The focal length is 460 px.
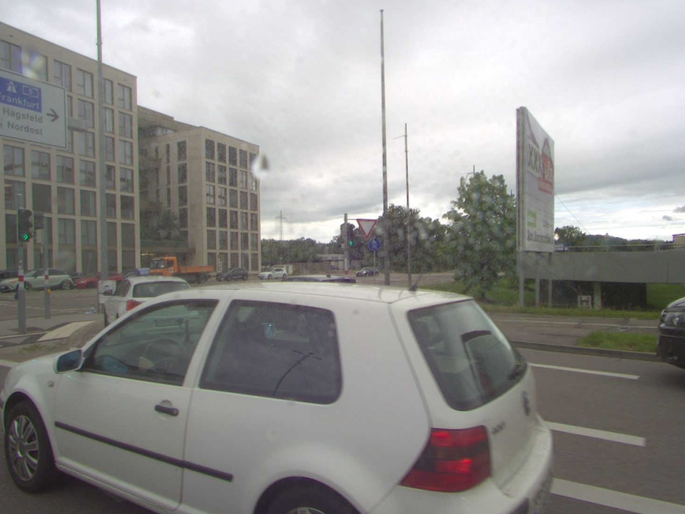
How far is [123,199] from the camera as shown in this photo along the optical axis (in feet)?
199

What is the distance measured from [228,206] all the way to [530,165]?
68721 millimetres

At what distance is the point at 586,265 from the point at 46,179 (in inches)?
2173

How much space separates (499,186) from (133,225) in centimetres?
4973

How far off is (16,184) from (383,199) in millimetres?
48317

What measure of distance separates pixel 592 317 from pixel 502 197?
59.6 ft

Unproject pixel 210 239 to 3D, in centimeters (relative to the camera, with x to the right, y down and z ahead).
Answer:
(-2139, -279, 7455)

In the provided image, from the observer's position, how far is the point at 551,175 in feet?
57.9

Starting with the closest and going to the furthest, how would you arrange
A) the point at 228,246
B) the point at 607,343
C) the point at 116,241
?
the point at 607,343, the point at 116,241, the point at 228,246

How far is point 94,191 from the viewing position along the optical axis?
188 ft

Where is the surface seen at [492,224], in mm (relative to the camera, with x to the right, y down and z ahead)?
(9462, -1928, 28995)

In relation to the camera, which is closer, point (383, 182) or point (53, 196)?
point (383, 182)

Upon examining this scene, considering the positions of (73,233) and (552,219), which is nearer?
(552,219)

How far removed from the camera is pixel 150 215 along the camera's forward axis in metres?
79.2

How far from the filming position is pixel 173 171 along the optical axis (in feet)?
251

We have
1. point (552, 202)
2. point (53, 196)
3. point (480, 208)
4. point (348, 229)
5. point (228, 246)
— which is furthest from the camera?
point (228, 246)

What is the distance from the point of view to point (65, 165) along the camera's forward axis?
57.4 m

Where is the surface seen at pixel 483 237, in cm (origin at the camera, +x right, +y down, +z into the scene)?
(900, -118, 2939)

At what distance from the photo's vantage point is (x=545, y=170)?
54.3ft

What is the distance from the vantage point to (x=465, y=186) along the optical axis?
31.7 m

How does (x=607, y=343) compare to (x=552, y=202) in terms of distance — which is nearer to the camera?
(x=607, y=343)

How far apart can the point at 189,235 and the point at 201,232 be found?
273cm

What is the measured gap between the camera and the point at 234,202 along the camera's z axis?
262 ft
